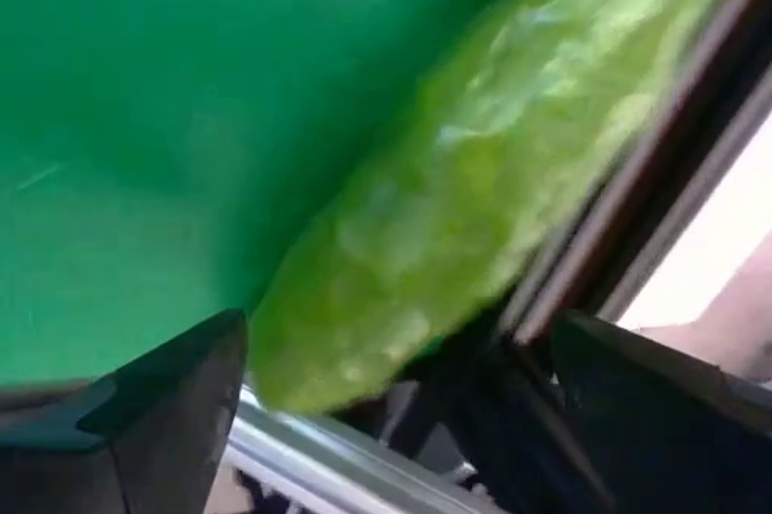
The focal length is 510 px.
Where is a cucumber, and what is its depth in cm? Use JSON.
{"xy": [474, 191], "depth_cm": 11.7}
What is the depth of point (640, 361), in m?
0.080
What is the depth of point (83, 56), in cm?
10.1
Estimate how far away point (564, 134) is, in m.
0.113
